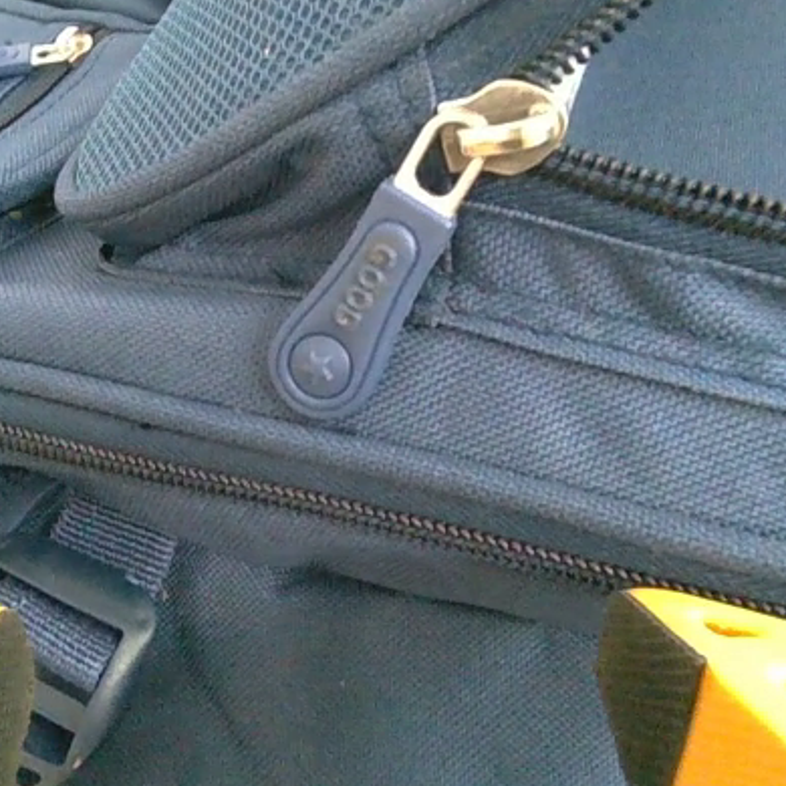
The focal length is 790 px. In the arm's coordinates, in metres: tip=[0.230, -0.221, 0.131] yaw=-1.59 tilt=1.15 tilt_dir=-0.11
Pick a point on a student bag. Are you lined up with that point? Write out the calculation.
Student bag: pixel (672, 389)
Spot straight below the gripper: (244, 739)
Offset right in the image ≈ 0.047 m
Offset up in the image ≈ 0.030 m
Image right, in the arm's axes = (cos(yaw), sin(yaw)) = (cos(-1.59), sin(-1.59)) = (-0.019, -1.000)
Image up, in the arm's axes = (-sin(yaw), cos(yaw)) = (1.000, -0.019)
Move = offset right · image right + offset up · image up = 0.047 · (-0.019, -1.000) + 0.030 · (1.000, -0.019) = (0.029, -0.048) m
Goal = tip + move = (0.230, -0.221) + (0.029, -0.048) = (0.259, -0.269) m
Length of the move = √(0.029² + (-0.048)²) = 0.056 m
Lined up (within 0.02 m)? 0.056 ≥ 0.02, so no
